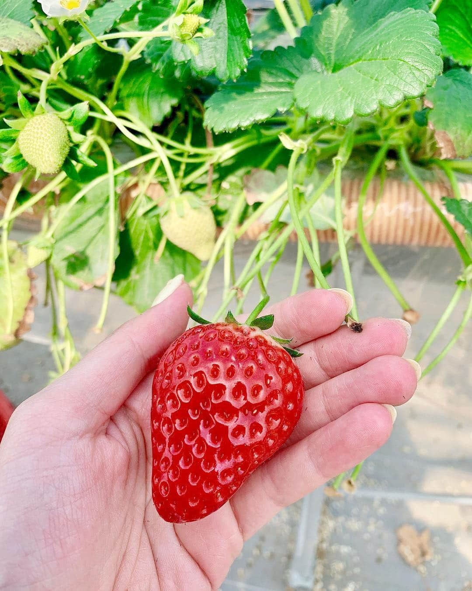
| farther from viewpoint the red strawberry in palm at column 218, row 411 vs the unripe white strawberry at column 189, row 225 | the unripe white strawberry |
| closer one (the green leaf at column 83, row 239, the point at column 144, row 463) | the point at column 144, row 463 |
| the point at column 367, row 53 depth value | 9.5 inches |
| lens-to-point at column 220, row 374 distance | 8.9 inches |
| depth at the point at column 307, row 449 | 9.9 inches |
